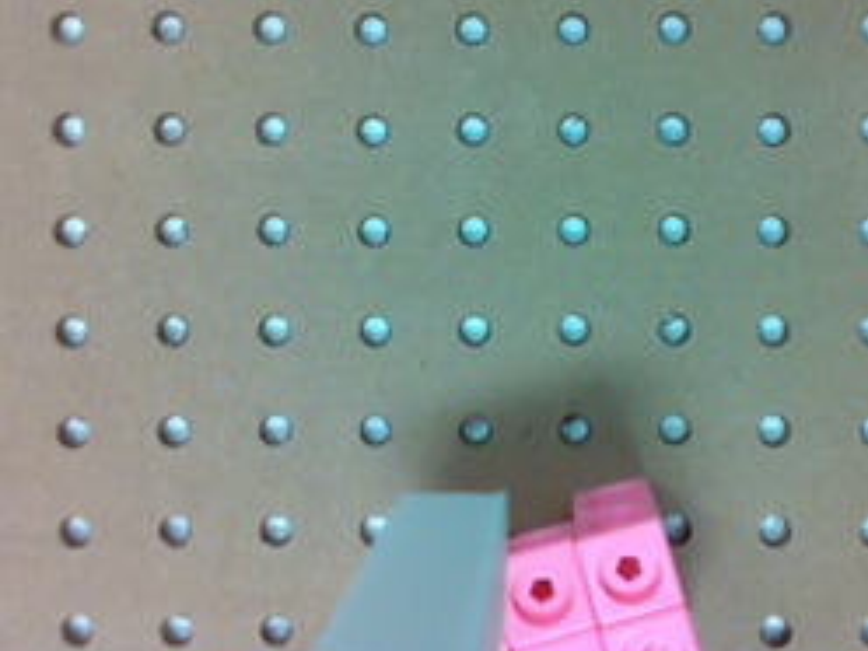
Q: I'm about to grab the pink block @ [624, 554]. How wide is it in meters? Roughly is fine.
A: 0.02
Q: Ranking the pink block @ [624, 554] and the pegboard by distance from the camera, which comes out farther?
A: pegboard
